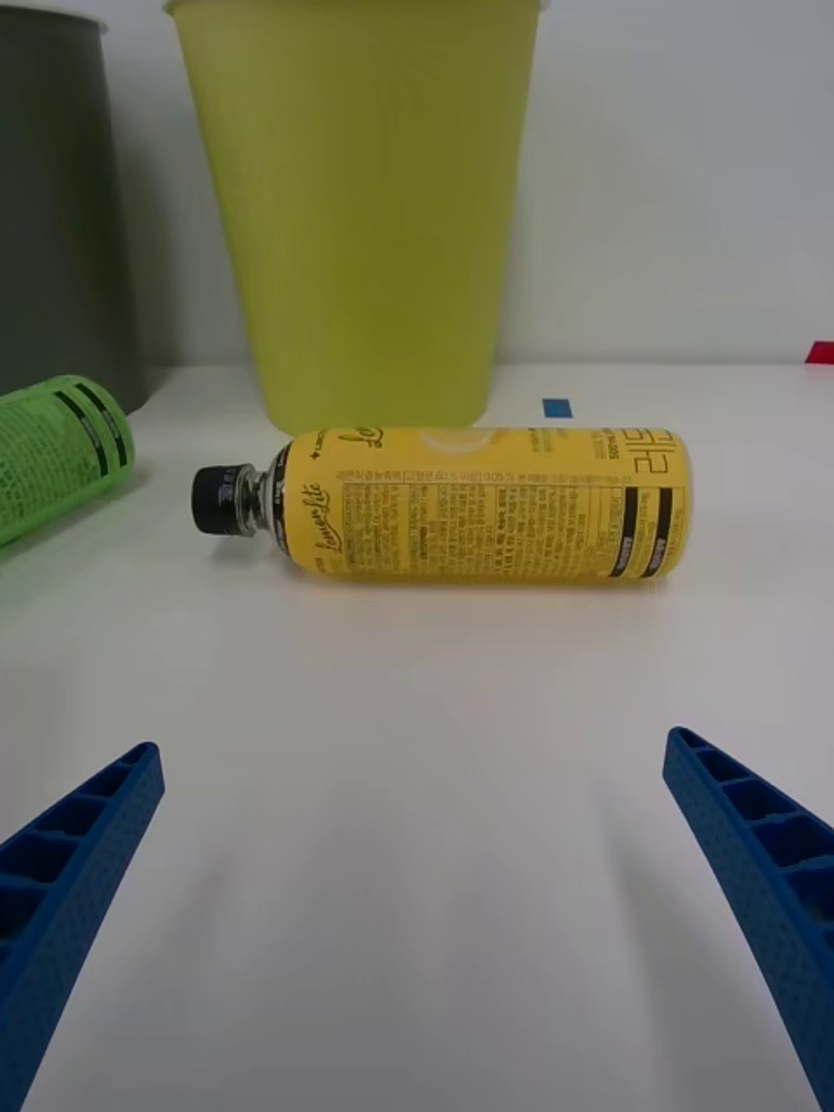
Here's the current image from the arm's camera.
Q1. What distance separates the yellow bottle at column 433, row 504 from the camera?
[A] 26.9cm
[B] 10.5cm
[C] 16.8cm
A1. [A] 26.9cm

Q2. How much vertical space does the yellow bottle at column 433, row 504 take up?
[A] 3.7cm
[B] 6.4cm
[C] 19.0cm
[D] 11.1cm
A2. [B] 6.4cm

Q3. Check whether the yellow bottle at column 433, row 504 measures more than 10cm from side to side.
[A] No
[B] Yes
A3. [A] No

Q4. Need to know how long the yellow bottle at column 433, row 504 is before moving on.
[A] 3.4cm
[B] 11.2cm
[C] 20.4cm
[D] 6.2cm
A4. [C] 20.4cm

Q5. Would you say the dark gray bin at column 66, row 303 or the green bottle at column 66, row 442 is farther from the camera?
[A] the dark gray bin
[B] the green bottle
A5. [A] the dark gray bin

